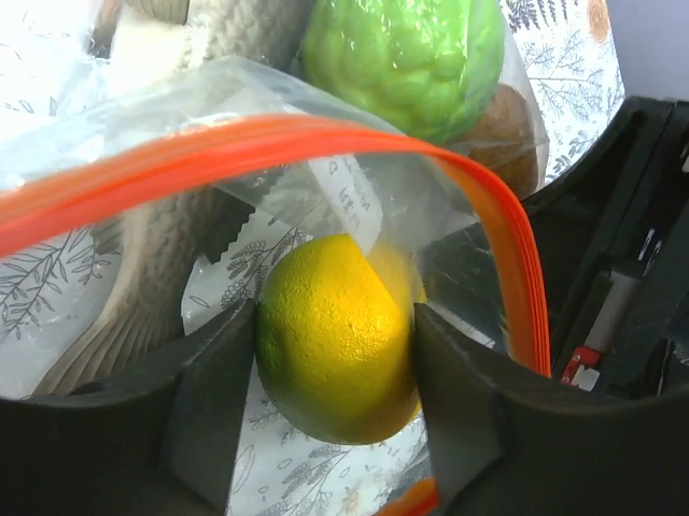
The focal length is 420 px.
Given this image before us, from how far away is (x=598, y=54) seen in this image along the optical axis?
13.78 inches

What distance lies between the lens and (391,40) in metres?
0.14

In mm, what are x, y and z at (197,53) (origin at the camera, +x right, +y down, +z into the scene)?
(-50, -76, 152)

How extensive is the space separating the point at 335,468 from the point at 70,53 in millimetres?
197

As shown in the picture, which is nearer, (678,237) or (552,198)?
(678,237)

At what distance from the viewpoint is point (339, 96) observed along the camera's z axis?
15.4 cm

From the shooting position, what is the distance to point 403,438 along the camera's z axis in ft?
0.75

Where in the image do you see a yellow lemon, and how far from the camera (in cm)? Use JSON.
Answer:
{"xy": [336, 335], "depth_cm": 12.5}

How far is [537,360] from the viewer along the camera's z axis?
6.28 inches

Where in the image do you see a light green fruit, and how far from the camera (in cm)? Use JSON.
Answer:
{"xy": [404, 59], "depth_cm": 14.7}

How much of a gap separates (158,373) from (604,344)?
0.14m

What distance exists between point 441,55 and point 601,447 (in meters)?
0.14

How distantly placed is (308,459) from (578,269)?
138mm

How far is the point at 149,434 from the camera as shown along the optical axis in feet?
0.21

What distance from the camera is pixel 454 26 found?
0.15 meters

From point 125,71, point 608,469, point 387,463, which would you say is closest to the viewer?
point 608,469

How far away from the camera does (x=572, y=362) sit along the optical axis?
148 mm

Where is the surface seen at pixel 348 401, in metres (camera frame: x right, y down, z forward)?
(0.004, 0.041, 0.125)

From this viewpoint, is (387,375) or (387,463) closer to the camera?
(387,375)
